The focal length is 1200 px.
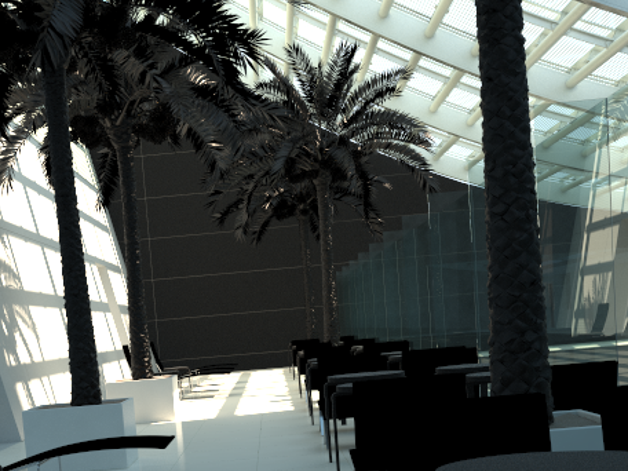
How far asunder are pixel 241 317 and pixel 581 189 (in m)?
28.3

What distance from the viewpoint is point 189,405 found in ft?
69.1

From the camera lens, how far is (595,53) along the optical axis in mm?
23252

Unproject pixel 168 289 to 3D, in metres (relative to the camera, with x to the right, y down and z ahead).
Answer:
(-4.41, 1.61, 36.76)

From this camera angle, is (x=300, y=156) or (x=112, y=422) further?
(x=300, y=156)

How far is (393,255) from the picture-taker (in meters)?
20.3

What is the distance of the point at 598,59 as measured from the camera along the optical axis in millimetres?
22422

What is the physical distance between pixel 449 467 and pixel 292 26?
25.5 metres

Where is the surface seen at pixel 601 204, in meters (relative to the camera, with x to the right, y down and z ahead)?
(2.01, -0.19, 8.95)

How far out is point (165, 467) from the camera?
37.2 feet

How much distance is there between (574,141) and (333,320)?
1670 cm

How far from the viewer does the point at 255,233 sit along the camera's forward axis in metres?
35.8

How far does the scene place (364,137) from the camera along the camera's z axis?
25035 millimetres

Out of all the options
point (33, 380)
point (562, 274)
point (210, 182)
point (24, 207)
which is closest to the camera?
point (562, 274)

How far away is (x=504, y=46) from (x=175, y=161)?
1216 inches

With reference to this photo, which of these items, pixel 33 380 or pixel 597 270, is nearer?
pixel 597 270

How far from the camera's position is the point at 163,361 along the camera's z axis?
120 ft

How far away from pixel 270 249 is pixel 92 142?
61.5ft

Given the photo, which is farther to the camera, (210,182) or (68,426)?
(210,182)

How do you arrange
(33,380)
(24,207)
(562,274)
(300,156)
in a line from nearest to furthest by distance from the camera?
(562,274), (33,380), (24,207), (300,156)

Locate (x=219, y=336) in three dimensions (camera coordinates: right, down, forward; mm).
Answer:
(-2854, 3033, 36702)

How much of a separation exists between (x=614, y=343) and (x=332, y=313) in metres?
16.7

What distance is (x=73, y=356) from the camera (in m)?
12.1
